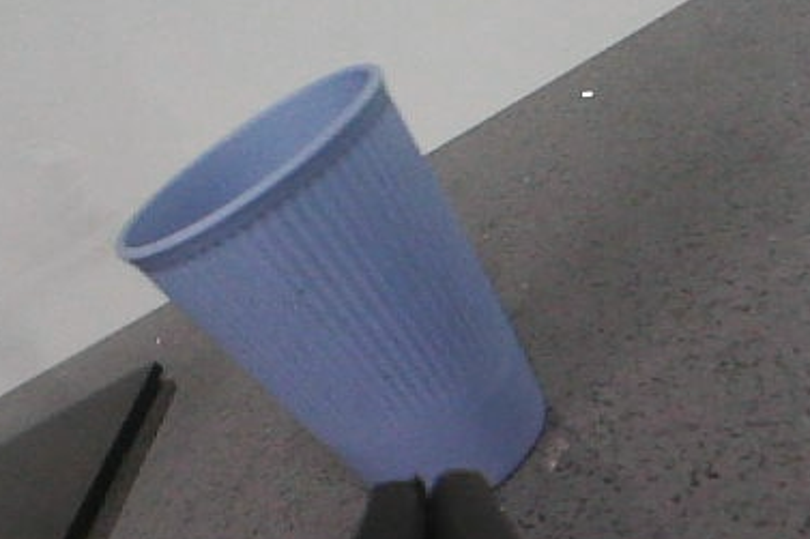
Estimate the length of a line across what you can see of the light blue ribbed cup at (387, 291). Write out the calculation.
Physical size ≈ 6.5 cm
Endpoints: (244, 366), (471, 248)
Size in pixels = √((471 - 244)² + (366 - 248)²) = 256 px
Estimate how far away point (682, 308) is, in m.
0.308
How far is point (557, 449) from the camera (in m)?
0.283
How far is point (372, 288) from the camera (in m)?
0.240
